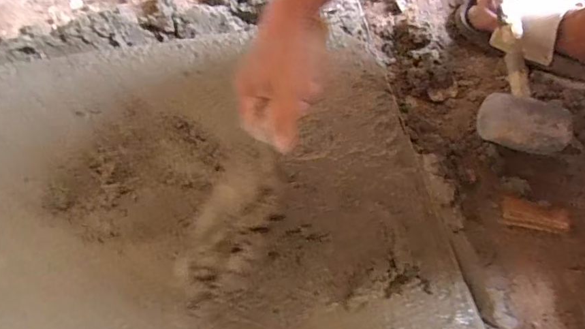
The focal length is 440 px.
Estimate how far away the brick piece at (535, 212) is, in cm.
47.8
